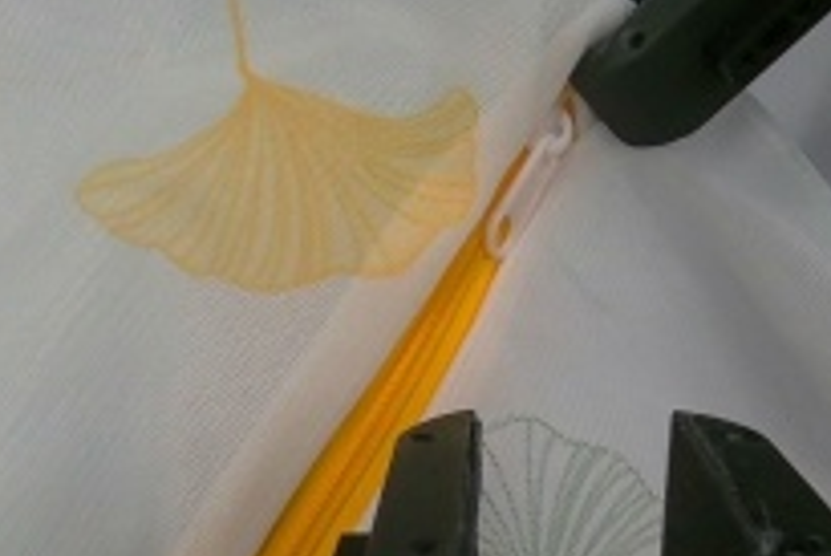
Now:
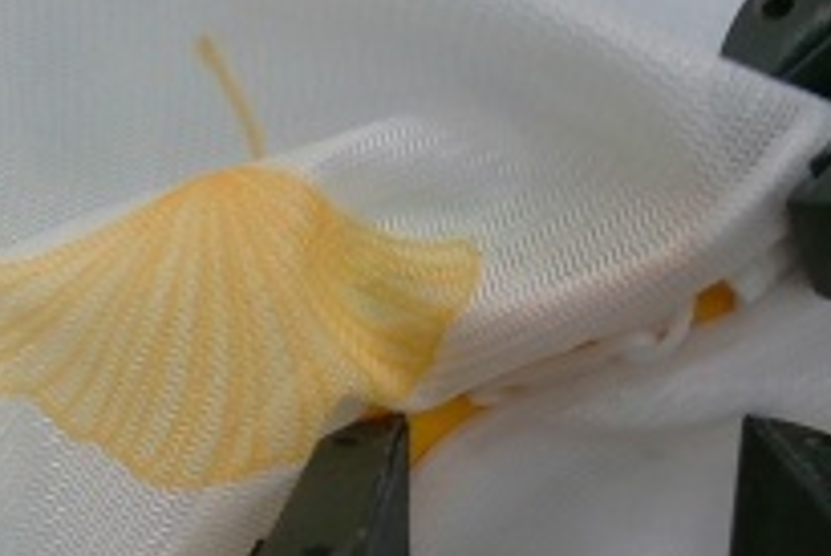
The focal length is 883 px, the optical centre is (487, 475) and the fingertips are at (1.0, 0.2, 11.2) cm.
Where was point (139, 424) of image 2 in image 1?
[242, 258]
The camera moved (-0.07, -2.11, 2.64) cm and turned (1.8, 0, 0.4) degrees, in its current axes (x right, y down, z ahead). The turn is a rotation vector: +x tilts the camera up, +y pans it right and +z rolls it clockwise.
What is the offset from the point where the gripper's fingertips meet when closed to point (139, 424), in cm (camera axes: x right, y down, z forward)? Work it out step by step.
Same point in image 1: (242, 258)
Lens distortion: small
Corrected for the turn = (242, 258) rotated by (-1.8, 0, -0.4) degrees = (242, 289)
Shift in y = 289 - 424 = -135 px
Pixels from centre = 289 - 475 = -186 px
Depth = (focal length * move down - pixels from centre * move ahead) / shift = (883 * (-2.11) - (-186) * 2.64) / (-135) = (-1863.13 - (-491.04)) / (-135) = -1372.09 / (-135) = 10.2 cm
Right of the camera = (x - centre x) * depth / focal length = (139 - 487) * 10.2 / 883 = -4.0 cm
Down from the camera = (y - centre y) * depth / focal length = (424 - 475) * 10.2 / 883 = -0.6 cm
From the fingertips = (right, down, depth) - fingertips = (-4.0, -0.6, 10.2) - (1.0, 0.2, 11.2) = (-5.0, -0.8, -1.0) cm
Would closing now pinch that exact spot? maybe
